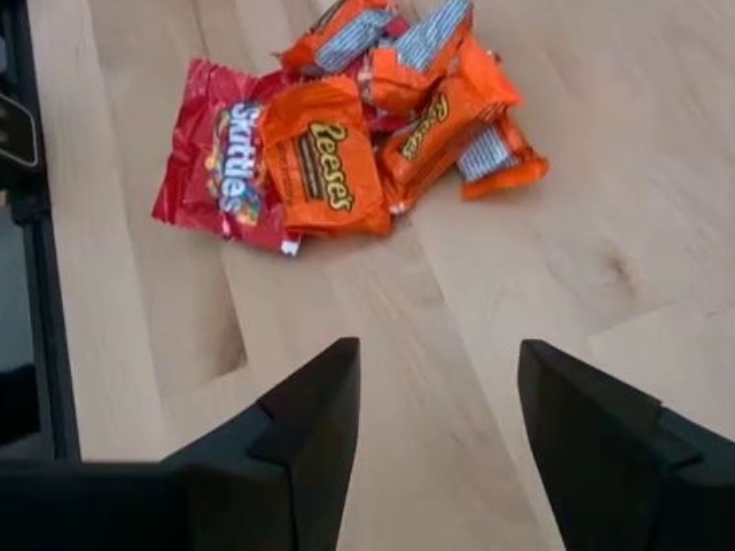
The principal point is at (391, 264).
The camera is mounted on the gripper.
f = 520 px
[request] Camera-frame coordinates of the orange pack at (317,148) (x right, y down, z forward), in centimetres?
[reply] (-3.7, -5.6, 24.7)
